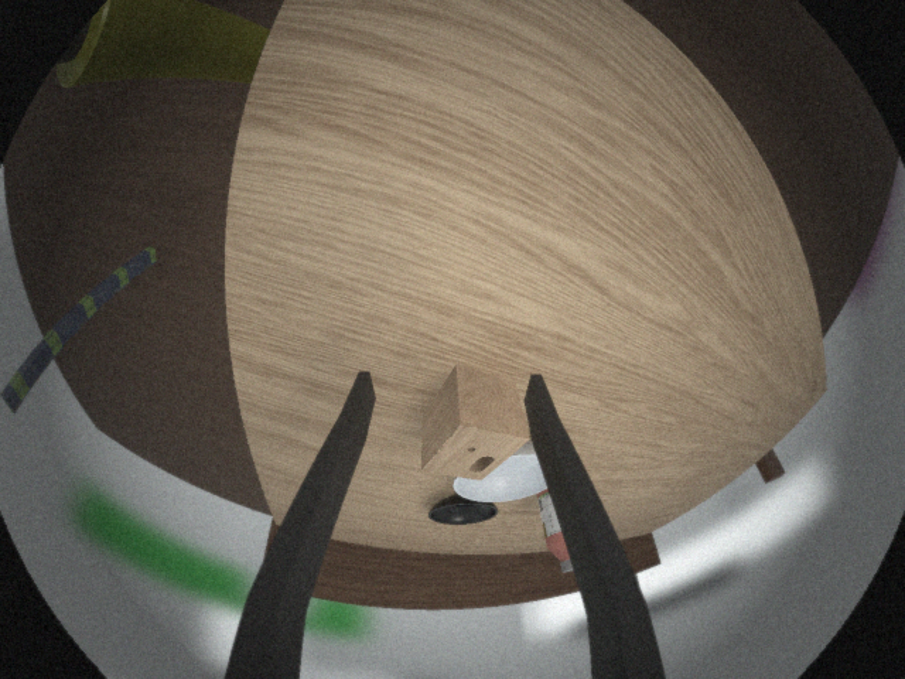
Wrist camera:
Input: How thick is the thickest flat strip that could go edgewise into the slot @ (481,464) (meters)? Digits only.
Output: 0.012
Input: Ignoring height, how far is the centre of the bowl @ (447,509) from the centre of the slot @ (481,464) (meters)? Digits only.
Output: 0.207
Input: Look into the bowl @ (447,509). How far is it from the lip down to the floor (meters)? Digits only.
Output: 0.021
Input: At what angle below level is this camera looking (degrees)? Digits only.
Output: 52
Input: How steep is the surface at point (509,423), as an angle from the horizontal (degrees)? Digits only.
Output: 90
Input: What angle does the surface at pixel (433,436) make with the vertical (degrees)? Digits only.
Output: 0
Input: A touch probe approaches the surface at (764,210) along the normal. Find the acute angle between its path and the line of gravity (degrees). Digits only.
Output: 0
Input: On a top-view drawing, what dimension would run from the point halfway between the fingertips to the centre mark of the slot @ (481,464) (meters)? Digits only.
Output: 0.116
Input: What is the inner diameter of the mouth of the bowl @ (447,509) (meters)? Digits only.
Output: 0.087
